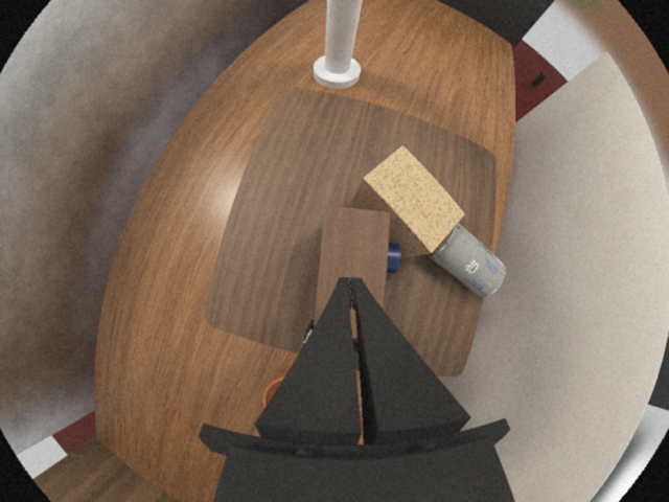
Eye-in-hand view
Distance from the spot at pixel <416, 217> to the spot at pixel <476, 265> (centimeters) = 12.4
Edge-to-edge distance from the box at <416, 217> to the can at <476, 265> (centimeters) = 0.5
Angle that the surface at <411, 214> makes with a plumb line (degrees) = 90
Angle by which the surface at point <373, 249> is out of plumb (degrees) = 90
